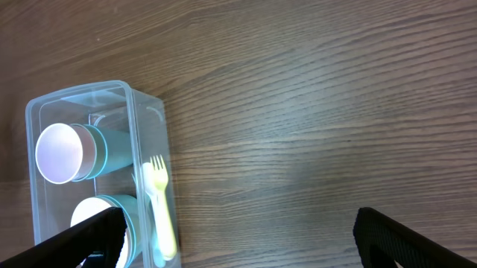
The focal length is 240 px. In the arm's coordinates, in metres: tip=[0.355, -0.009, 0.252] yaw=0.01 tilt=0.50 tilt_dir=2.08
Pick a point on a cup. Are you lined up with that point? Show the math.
Cup: pixel (65, 150)
Going straight down, the gripper lands at: (283, 159)
Gap right in the image ≈ -0.257 m
Gap up in the image ≈ 0.015 m
Image right, in the arm's axes = (cos(yaw), sin(yaw)) = (cos(0.01), sin(0.01)) = (1.000, 0.010)
Image up, in the arm's axes = (-sin(yaw), cos(yaw)) = (-0.010, 1.000)
Move = gap right * image right + gap up * image up = -0.257 * (1.000, 0.010) + 0.015 * (-0.010, 1.000) = (-0.257, 0.012) m
Goal = tip + move = (0.355, -0.009) + (-0.257, 0.012) = (0.098, 0.003) m
Length of the move = sqrt((-0.257)^2 + 0.012^2) = 0.257 m
Lined up (within 0.02 m)? 0.257 >= 0.02, so no
